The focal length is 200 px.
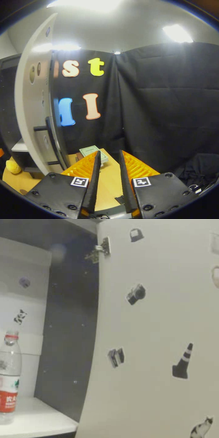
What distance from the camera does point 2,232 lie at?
1.673 ft

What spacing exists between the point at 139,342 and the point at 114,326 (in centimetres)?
7.8

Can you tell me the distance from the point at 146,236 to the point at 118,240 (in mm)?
86

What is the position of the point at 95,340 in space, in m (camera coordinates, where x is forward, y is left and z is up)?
(0.463, 0.032, -0.031)

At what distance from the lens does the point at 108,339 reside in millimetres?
434

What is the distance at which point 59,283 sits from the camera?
2.058 ft

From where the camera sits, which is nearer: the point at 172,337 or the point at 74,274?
the point at 172,337

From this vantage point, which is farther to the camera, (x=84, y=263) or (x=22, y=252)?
(x=22, y=252)

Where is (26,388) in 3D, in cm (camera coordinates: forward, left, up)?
(59.4, 27.2, -23.5)

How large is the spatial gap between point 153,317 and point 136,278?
10.1 centimetres

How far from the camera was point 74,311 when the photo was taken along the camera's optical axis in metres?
0.55

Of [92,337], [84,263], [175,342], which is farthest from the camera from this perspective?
[84,263]

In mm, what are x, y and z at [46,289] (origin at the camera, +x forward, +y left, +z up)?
(679, 218, 165)

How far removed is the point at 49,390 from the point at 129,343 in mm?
328

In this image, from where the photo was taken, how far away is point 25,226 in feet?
1.57

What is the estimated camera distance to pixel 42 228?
49.3cm

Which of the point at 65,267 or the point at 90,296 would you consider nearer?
the point at 90,296

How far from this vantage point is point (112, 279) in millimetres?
455

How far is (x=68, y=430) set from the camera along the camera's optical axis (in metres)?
0.40

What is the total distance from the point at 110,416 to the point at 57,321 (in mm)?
369

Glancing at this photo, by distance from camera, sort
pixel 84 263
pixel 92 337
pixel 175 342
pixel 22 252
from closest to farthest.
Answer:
pixel 175 342
pixel 92 337
pixel 84 263
pixel 22 252

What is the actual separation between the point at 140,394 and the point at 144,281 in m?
0.24

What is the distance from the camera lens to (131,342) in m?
0.39
